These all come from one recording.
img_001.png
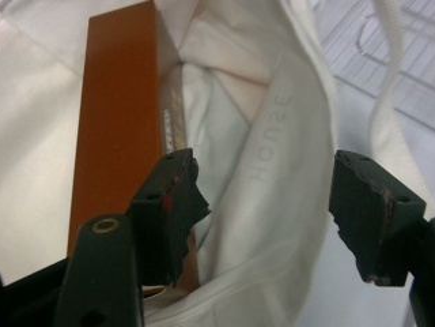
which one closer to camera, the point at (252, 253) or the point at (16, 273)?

point at (252, 253)

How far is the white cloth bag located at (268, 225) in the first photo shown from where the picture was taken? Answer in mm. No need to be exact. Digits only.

156

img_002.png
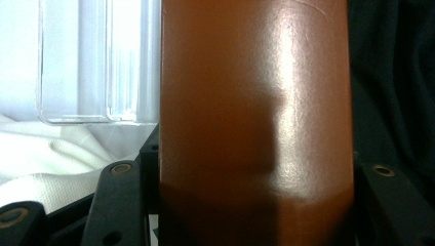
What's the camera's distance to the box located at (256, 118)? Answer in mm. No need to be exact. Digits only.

64

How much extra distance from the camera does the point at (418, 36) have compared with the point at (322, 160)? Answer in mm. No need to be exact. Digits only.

178

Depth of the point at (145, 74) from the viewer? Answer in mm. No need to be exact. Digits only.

212

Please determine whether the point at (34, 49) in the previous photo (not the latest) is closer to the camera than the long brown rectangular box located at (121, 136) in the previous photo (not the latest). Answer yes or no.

no

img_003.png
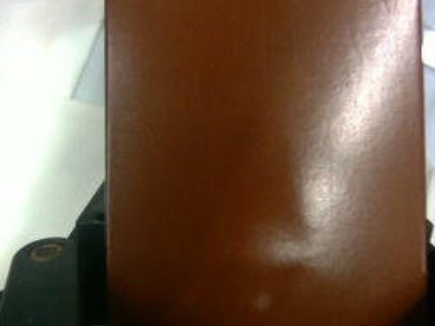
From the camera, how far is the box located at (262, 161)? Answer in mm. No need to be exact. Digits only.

68

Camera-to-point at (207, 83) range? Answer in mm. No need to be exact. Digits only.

69

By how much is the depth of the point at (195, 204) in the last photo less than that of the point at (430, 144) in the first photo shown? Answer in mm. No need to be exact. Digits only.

131

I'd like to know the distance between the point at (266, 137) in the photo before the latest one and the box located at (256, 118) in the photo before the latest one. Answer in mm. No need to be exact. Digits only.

6

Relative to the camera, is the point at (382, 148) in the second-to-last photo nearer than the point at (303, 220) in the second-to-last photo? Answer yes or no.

no

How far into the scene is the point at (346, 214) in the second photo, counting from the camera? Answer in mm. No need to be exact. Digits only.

66

